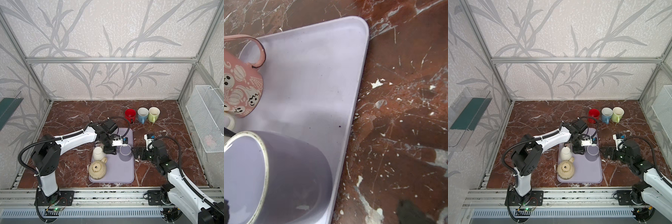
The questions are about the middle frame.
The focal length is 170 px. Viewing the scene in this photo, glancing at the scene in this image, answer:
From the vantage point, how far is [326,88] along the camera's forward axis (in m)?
0.224

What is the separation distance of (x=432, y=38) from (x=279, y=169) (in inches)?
7.56

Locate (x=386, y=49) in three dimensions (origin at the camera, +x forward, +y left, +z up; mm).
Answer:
(209, -57, 69)

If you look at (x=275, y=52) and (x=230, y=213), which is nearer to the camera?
(x=230, y=213)

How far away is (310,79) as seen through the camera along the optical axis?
0.790 ft

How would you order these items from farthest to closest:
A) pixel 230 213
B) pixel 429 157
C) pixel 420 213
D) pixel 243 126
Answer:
pixel 243 126 → pixel 429 157 → pixel 230 213 → pixel 420 213

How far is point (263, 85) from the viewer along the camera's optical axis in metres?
0.282

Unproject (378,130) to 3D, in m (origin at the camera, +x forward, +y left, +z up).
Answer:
(0.184, -0.042, -0.018)

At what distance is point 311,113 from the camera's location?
222 millimetres

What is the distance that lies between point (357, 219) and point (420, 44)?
178 millimetres

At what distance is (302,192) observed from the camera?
0.456 feet

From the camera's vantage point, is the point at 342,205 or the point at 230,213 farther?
the point at 342,205

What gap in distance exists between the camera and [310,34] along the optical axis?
269mm

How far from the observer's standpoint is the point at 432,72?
18.2 centimetres

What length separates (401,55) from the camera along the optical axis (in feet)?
0.657

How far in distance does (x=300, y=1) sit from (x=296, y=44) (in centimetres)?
10.1

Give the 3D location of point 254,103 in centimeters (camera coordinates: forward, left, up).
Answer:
(27.0, 13.9, 1.4)

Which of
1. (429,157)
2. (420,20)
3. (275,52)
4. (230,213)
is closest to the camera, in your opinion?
(230,213)

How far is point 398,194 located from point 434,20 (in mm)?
171

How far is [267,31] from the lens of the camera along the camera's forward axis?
1.104 ft

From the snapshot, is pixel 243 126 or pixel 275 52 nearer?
pixel 243 126

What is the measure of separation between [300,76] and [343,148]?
126mm

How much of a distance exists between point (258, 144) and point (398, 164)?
127 millimetres
